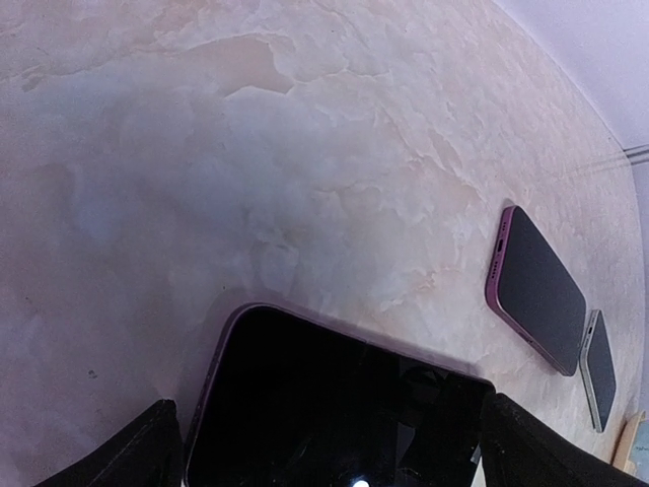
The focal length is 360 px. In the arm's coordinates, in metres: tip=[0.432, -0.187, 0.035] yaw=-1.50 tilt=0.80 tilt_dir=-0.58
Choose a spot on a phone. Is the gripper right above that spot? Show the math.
Phone: at (532, 293)
Where the gripper would land: (295, 403)
Error right in the image ≈ 0.166 m
Error up in the image ≈ 0.032 m
Image right, in the arm's axes = (cos(yaw), sin(yaw)) = (cos(-1.50), sin(-1.50)) = (0.071, -0.997)
Image up, in the arm's axes = (-sin(yaw), cos(yaw)) = (0.997, 0.071)
Move = error right × image right + error up × image up = 0.166 × (0.071, -0.997) + 0.032 × (0.997, 0.071) = (0.044, -0.163) m
Goal = tip + move = (0.432, -0.187) + (0.044, -0.163) = (0.476, -0.350) m
Length of the move = √(0.044² + (-0.163)²) = 0.169 m
Lined up (within 0.02 m)? 0.169 ≥ 0.02, so no
